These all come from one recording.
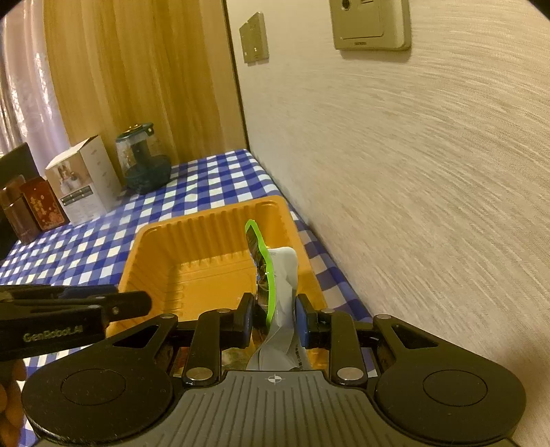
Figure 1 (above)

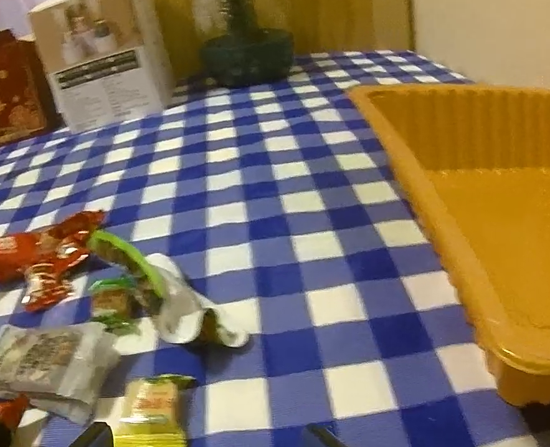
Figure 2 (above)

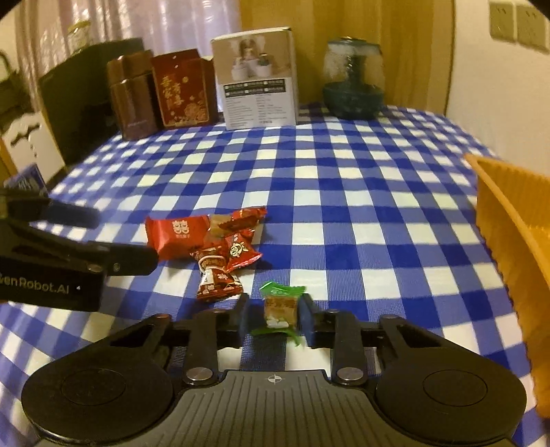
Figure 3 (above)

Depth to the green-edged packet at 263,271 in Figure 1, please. The green-edged packet at 263,271 in Figure 1 sits about 5.3 inches away.
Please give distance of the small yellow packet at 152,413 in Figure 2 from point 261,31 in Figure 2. About 20.2 inches.
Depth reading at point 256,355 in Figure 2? It's roughly 8.4 inches from the lens.
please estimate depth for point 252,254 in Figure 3 7.5 inches from the camera.
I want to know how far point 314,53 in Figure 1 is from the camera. About 8.0 inches.
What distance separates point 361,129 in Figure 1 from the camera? Somewhere near 7.3 inches.
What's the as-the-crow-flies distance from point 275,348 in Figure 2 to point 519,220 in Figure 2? About 7.6 inches, straight-line.
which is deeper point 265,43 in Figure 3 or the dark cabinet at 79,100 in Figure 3 The dark cabinet at 79,100 in Figure 3, I'd say.
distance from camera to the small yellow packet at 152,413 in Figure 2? 6.9 inches from the camera.
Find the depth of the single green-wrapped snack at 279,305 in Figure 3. It's about 5.3 inches away.
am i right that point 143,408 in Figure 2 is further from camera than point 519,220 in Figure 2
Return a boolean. false
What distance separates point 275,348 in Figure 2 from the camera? Around 8.5 inches.
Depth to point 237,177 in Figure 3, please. Estimated at 12.1 inches.
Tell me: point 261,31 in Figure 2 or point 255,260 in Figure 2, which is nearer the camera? Point 255,260 in Figure 2, by the look of it.
